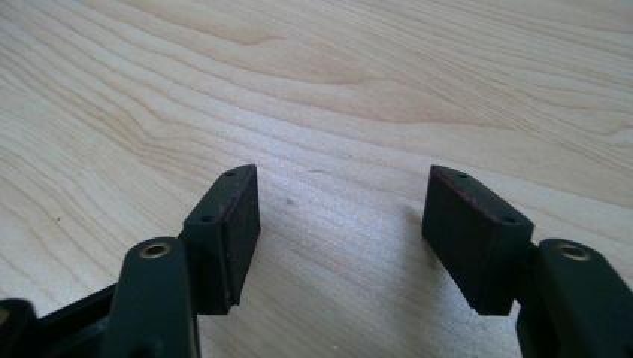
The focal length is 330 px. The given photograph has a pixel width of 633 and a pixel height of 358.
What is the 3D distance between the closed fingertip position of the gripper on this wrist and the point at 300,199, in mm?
16

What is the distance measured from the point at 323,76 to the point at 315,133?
31mm

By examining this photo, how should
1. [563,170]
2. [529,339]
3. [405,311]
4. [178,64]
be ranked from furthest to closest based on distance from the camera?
[178,64], [563,170], [405,311], [529,339]

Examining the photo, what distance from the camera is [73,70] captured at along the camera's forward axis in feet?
0.48

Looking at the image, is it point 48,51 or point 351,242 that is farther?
point 48,51

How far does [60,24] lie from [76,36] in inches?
0.55

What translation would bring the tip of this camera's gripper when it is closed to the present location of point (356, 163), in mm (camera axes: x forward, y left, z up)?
(14, -7, 12)

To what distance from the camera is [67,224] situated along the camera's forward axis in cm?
11.4

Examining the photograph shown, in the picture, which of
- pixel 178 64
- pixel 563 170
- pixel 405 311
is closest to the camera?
pixel 405 311

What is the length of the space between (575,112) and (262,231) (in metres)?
0.14

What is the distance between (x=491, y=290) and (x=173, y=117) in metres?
0.13

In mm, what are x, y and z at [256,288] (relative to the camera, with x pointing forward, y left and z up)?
(104, 19, -35)

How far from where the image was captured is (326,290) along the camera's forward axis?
10.4 cm

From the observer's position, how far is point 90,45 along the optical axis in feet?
0.51

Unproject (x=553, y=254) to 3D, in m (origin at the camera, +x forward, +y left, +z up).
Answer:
(0.065, -0.048, -0.015)

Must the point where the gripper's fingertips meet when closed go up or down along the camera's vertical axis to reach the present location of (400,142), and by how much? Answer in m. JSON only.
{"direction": "up", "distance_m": 0.021}

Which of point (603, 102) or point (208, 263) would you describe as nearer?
point (208, 263)

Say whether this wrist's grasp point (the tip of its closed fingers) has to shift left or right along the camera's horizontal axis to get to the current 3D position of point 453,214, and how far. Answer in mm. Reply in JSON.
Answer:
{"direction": "right", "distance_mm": 27}

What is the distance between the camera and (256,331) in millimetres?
98

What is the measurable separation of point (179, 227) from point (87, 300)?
0.05 metres

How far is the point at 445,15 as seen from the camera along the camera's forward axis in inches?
6.58

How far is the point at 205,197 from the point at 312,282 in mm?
49

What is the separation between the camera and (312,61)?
0.15 meters

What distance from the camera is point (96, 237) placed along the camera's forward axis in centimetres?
11.2

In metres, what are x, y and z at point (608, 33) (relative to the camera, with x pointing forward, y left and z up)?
(0.161, -0.146, 0.072)

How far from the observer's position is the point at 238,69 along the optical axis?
0.487 feet

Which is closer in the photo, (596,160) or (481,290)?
(481,290)
